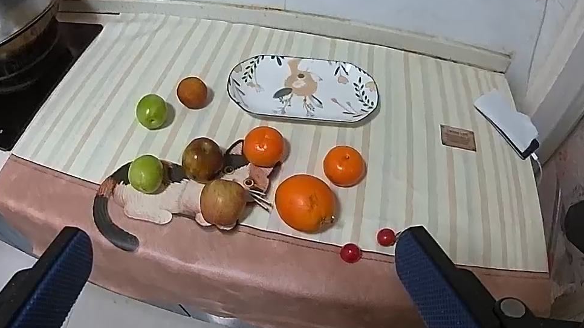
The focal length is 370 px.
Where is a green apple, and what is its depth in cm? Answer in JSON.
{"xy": [147, 173], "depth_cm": 53.5}
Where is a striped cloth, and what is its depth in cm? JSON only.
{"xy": [476, 202], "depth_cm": 52.1}
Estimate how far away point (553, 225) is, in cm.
63.6
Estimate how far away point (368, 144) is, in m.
0.61
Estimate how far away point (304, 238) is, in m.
0.51
